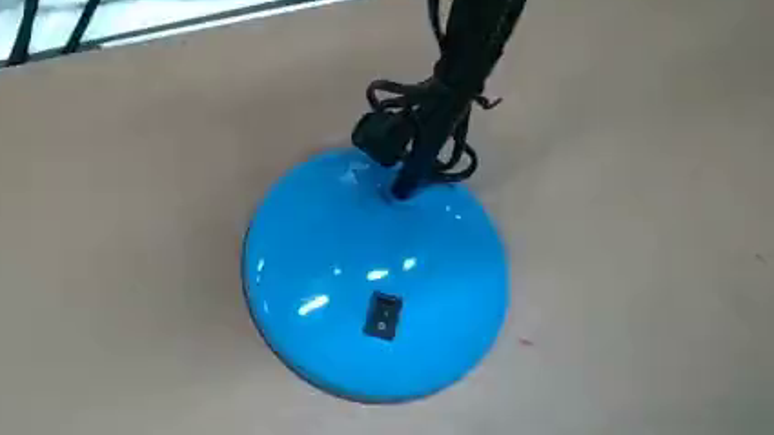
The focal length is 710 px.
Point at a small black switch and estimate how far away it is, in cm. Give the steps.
Pixel: (385, 310)
Opposite edges: (377, 338), (388, 295)
Apparent size = sqrt((388 - 377)**2 + (338 - 295)**2) = 44 px
True size ~ 2.0 cm
Distance from the camera = focal length * true size / apparent size = 710 * 2.0 / 44 = 32.3 cm
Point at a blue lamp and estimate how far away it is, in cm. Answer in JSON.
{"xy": [372, 261], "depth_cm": 36.4}
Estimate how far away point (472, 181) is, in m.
0.40
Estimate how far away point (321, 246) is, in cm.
36.0
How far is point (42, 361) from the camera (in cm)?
32.5
